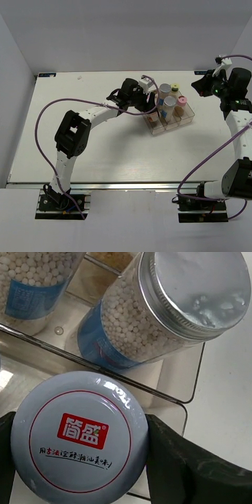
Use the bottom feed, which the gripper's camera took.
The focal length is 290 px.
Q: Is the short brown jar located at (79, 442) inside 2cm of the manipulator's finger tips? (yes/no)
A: No.
